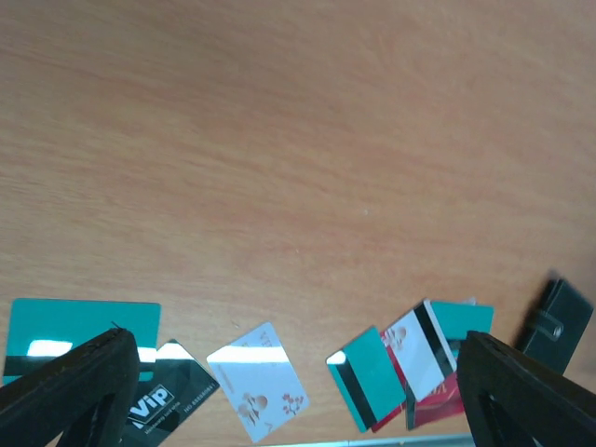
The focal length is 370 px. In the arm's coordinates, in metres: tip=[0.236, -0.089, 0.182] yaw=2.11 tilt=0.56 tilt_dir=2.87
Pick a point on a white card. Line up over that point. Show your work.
White card: pixel (255, 374)
Where the gripper would land: (195, 250)
Error right in the image ≈ 0.044 m
Error up in the image ≈ -0.098 m
Image right, in the arm's axes = (cos(yaw), sin(yaw)) = (cos(2.11), sin(2.11)) = (-0.513, 0.858)
Image up, in the arm's axes = (-sin(yaw), cos(yaw)) = (-0.858, -0.513)
Move = error right × image right + error up × image up = 0.044 × (-0.513, 0.858) + (-0.098) × (-0.858, -0.513) = (0.062, 0.088) m
New position = tip + move = (0.236, -0.089) + (0.062, 0.088) = (0.298, -0.001) m
Distance to move = √(0.062² + 0.088²) = 0.108 m
Lined up to begin with (within 0.02 m)? 0.108 ≥ 0.02, so no
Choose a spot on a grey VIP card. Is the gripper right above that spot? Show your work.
Grey VIP card: pixel (181, 386)
Where the gripper would land: (195, 250)
Error right in the image ≈ -0.011 m
Error up in the image ≈ -0.097 m
Image right, in the arm's axes = (cos(yaw), sin(yaw)) = (cos(2.11), sin(2.11)) = (-0.513, 0.858)
Image up, in the arm's axes = (-sin(yaw), cos(yaw)) = (-0.858, -0.513)
Move = error right × image right + error up × image up = -0.011 × (-0.513, 0.858) + (-0.097) × (-0.858, -0.513) = (0.089, 0.040) m
New position = tip + move = (0.236, -0.089) + (0.089, 0.040) = (0.325, -0.049) m
Distance to move = √(0.089² + 0.040²) = 0.098 m
Lined up (within 0.02 m)? 0.098 ≥ 0.02, so no
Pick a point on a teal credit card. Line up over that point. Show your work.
Teal credit card: pixel (363, 372)
Where the gripper would land: (195, 250)
Error right in the image ≈ 0.141 m
Error up in the image ≈ -0.115 m
Image right, in the arm's axes = (cos(yaw), sin(yaw)) = (cos(2.11), sin(2.11)) = (-0.513, 0.858)
Image up, in the arm's axes = (-sin(yaw), cos(yaw)) = (-0.858, -0.513)
Move = error right × image right + error up × image up = 0.141 × (-0.513, 0.858) + (-0.115) × (-0.858, -0.513) = (0.026, 0.180) m
New position = tip + move = (0.236, -0.089) + (0.026, 0.180) = (0.262, 0.091) m
Distance to move = √(0.026² + 0.180²) = 0.182 m
Lined up to begin with (within 0.02 m)? 0.182 ≥ 0.02, so no
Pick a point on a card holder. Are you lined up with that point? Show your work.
Card holder: pixel (555, 325)
Where the gripper would land: (195, 250)
Error right in the image ≈ 0.365 m
Error up in the image ≈ -0.096 m
Image right, in the arm's axes = (cos(yaw), sin(yaw)) = (cos(2.11), sin(2.11)) = (-0.513, 0.858)
Image up, in the arm's axes = (-sin(yaw), cos(yaw)) = (-0.858, -0.513)
Move = error right × image right + error up × image up = 0.365 × (-0.513, 0.858) + (-0.096) × (-0.858, -0.513) = (-0.105, 0.362) m
New position = tip + move = (0.236, -0.089) + (-0.105, 0.362) = (0.131, 0.273) m
Distance to move = √((-0.105)² + 0.362²) = 0.377 m
Lined up (within 0.02 m)? 0.377 ≥ 0.02, so no
